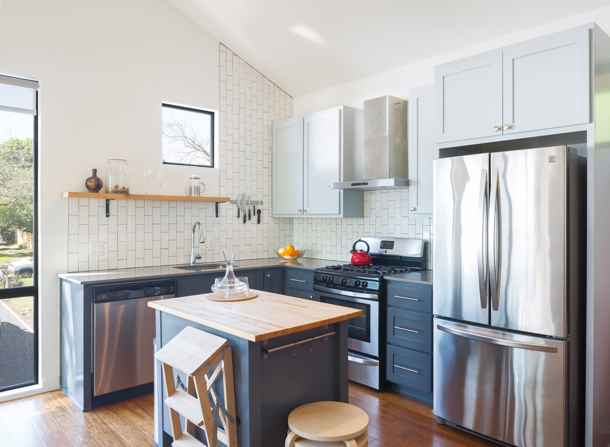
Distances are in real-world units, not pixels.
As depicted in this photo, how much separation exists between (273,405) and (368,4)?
9.78 ft

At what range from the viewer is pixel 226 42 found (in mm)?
4648

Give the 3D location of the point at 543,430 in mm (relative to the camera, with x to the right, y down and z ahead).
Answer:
(1327, 1153, 2492)

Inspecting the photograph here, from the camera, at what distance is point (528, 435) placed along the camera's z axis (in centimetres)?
255

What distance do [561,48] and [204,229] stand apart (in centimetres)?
336

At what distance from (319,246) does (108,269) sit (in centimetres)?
215

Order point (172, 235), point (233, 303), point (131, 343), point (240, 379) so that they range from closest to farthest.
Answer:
point (240, 379) < point (233, 303) < point (131, 343) < point (172, 235)

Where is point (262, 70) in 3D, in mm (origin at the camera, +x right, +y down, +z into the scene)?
(-465, -1688, 4941)

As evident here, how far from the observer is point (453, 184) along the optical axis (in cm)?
290

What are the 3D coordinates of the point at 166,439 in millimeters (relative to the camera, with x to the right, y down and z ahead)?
(-788, 1230, 2553)

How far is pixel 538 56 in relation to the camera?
263cm

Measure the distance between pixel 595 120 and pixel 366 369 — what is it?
235cm

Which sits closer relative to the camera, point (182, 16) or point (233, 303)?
point (233, 303)

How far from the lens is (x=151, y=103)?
4.16 m

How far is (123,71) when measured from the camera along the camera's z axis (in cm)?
398

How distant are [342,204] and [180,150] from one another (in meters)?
1.69

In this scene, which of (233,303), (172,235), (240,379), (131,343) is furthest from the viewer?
(172,235)

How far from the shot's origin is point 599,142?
8.20 feet

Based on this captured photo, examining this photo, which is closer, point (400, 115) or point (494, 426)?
point (494, 426)

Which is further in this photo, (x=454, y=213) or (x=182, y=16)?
(x=182, y=16)

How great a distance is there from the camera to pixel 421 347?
327 cm

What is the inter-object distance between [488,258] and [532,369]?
2.16 ft

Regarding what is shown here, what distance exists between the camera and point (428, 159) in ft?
11.8
